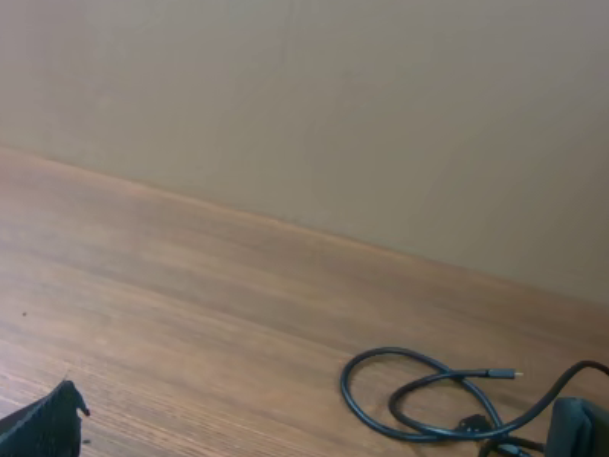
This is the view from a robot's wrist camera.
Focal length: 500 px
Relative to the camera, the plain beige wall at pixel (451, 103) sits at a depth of 56.0 centimetres.
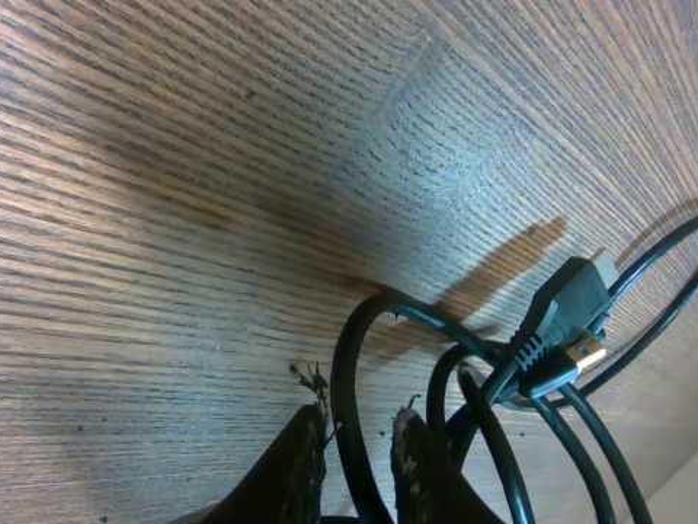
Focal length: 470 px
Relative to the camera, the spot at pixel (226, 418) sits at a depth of 13.3 centimetres.
